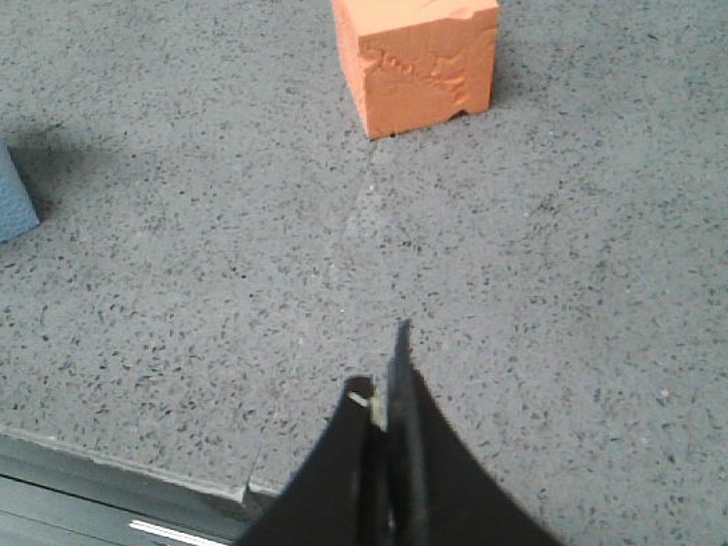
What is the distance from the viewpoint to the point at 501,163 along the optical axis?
0.302 m

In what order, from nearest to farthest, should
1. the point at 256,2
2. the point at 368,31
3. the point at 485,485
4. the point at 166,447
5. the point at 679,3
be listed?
the point at 485,485 < the point at 166,447 < the point at 368,31 < the point at 679,3 < the point at 256,2

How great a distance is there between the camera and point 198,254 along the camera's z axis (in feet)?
0.941

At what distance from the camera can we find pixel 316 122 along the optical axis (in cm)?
32.7

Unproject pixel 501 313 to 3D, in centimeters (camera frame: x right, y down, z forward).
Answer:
(5.4, 1.6, 25.9)

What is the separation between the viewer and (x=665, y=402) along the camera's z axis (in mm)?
235

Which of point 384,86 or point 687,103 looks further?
point 687,103

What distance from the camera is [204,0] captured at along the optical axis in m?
0.394

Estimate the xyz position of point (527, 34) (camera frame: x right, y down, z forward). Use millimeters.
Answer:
(89, -130, 353)

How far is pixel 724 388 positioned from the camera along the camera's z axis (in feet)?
0.773

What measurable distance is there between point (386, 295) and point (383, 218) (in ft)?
0.130

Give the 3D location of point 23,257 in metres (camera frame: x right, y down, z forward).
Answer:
(-0.149, -0.007, 0.294)

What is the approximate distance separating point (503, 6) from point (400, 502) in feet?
1.121

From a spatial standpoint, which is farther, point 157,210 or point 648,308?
point 157,210

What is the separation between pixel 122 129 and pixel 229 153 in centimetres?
6.1

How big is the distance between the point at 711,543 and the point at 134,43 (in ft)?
1.186

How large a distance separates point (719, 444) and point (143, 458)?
0.198 meters

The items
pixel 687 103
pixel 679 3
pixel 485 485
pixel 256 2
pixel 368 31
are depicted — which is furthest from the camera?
pixel 256 2

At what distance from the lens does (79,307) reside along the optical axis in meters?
0.277

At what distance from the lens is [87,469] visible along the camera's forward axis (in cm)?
24.6

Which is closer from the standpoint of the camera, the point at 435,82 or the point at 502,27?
the point at 435,82

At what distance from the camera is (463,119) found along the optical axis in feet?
1.050

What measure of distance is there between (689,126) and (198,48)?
0.851 feet
